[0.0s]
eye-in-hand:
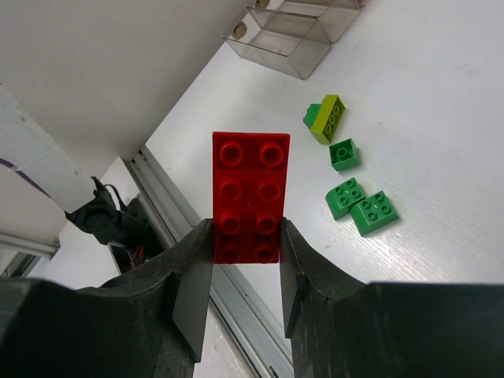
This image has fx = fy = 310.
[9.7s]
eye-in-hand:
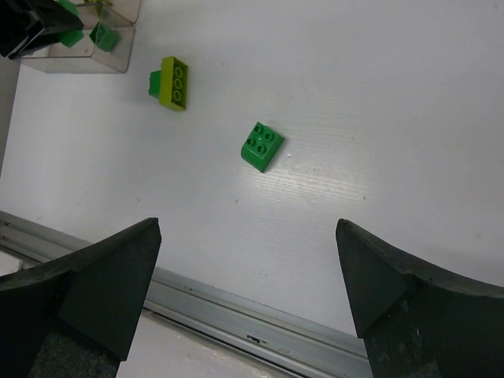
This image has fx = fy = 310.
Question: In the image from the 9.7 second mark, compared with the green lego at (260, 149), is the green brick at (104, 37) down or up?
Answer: up

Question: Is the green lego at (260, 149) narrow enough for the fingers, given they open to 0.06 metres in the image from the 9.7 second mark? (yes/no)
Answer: yes

